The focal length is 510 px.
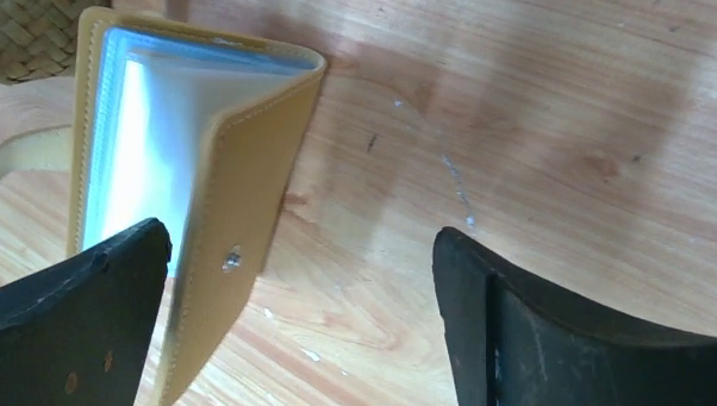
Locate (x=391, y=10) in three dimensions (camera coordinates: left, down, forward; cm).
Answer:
(-1.0, -6.1, 15.9)

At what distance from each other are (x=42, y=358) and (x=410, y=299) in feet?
0.442

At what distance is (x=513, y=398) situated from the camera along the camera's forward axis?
9.1 cm

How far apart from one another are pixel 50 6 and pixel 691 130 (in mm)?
212

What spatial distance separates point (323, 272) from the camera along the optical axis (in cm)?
20.8

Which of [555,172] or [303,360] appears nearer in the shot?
[555,172]

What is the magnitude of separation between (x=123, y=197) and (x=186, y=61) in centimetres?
4.7

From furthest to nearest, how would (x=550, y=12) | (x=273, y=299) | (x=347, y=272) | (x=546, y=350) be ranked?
(x=273, y=299) > (x=347, y=272) > (x=550, y=12) > (x=546, y=350)

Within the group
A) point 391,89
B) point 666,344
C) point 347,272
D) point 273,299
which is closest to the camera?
point 666,344

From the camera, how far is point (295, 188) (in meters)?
0.199

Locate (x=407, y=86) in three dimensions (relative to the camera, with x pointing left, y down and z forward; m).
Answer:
(-0.016, -0.038, 0.166)

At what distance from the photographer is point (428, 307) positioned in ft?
0.635

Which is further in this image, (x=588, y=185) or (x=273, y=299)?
(x=273, y=299)

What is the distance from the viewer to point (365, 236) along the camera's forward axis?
19.3 centimetres

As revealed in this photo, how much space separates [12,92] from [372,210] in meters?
0.207

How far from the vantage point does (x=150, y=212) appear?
0.151 m

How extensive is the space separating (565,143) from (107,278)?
0.128 metres

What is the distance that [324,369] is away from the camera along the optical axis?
0.744 ft

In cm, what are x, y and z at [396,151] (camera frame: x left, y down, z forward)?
(-1.3, -1.8, 17.6)

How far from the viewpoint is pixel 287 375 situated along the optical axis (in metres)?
0.238

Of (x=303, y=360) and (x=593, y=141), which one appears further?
(x=303, y=360)

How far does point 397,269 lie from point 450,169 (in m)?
0.045

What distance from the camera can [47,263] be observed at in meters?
0.292
